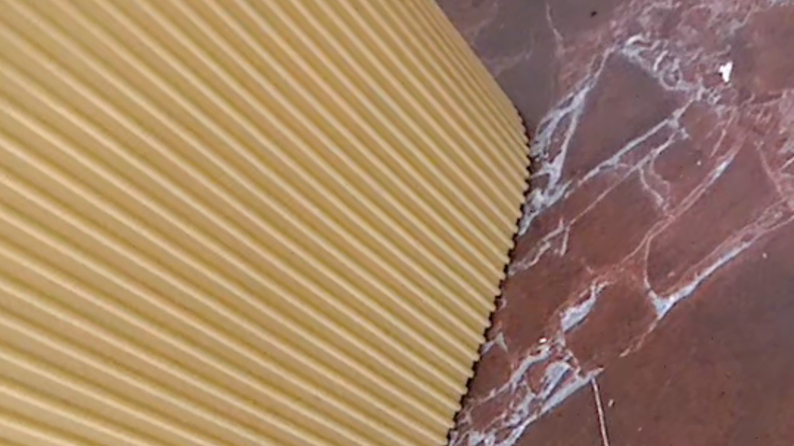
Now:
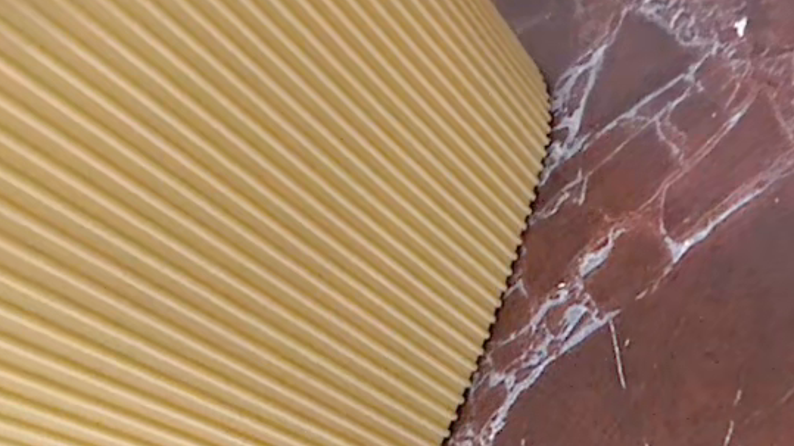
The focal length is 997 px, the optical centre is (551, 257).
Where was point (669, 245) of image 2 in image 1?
[653, 300]
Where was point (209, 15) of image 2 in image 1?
[166, 77]
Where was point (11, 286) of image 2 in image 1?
out of view
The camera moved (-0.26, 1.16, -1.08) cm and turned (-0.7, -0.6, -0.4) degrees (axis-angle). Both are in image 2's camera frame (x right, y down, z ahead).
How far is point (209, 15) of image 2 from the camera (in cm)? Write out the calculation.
Same point in image 1: (166, 77)
Lens distortion: small, but non-square pixels can throw off triangulation
Estimated depth ≈ 21.8 cm
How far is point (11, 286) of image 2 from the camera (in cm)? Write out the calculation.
Same point in image 1: out of view, so can't triangulate
Estimated depth ≈ 19.5 cm
